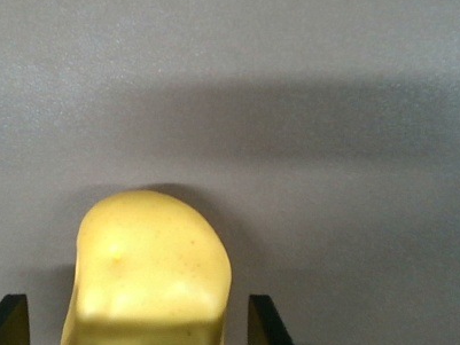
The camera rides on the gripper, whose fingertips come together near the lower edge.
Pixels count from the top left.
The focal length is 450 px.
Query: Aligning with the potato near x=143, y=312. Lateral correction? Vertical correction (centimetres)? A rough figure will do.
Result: right by 0, up by 2
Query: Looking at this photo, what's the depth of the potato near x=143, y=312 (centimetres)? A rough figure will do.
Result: 13
